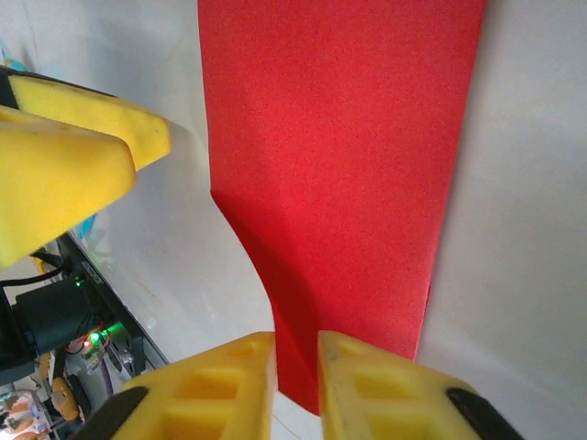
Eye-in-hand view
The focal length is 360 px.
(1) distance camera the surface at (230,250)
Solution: 17 centimeters.
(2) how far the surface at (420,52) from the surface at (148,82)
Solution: 14 centimeters.
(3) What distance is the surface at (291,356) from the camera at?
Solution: 15 centimeters.
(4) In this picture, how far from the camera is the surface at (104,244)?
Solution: 32 centimeters.
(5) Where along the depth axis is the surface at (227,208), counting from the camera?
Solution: 16 centimeters.
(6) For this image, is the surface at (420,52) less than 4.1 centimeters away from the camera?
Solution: No.
